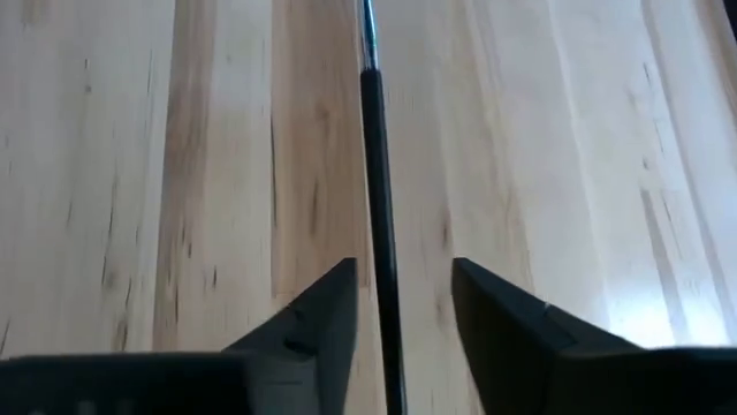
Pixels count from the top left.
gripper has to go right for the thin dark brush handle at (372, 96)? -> No.
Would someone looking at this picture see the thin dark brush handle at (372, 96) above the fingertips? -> Yes.
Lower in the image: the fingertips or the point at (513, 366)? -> In the image, the point at (513, 366) appears lower than the fingertips.
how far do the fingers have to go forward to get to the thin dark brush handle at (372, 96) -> Estimated 0.6 inches.
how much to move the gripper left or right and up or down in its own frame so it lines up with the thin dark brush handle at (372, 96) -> The gripper should go 0.5 inches left and 1.9 inches up.
